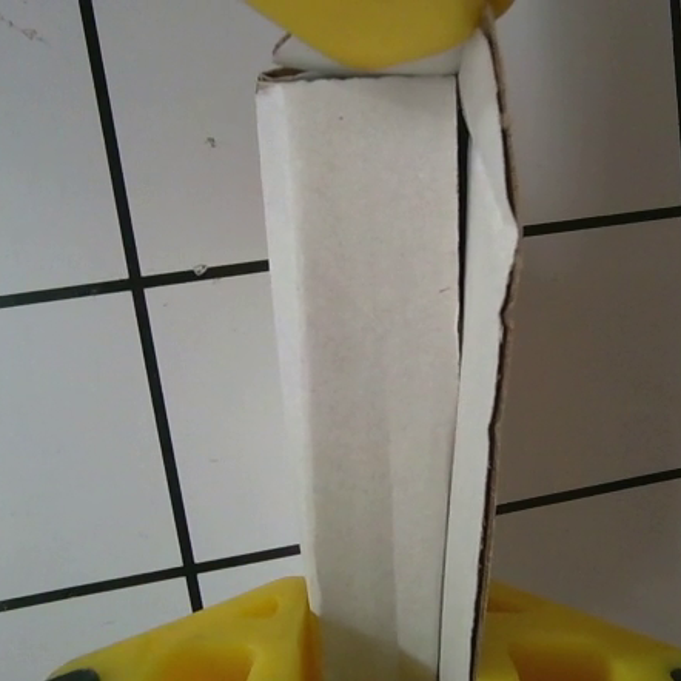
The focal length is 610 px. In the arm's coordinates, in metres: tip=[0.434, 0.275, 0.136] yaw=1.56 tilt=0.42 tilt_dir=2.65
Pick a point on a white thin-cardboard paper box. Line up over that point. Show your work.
White thin-cardboard paper box: at (387, 261)
Spot straight below the gripper: (372, 600)
Gap right in the image: about -0.004 m
Gap up in the image: about 0.049 m
Image right, in the arm's axes = (cos(yaw), sin(yaw)) = (cos(1.56), sin(1.56)) = (0.011, 1.000)
Image up, in the arm's axes = (-sin(yaw), cos(yaw)) = (-1.000, 0.011)
Move = gap right * image right + gap up * image up = -0.004 * (0.011, 1.000) + 0.049 * (-1.000, 0.011) = (-0.049, -0.003) m
New position = tip + move = (0.434, 0.275) + (-0.049, -0.003) = (0.385, 0.272) m
Length of the move = sqrt((-0.049)^2 + (-0.003)^2) = 0.049 m
Lined up to begin with (within 0.02 m)? 0.049 >= 0.02, so no
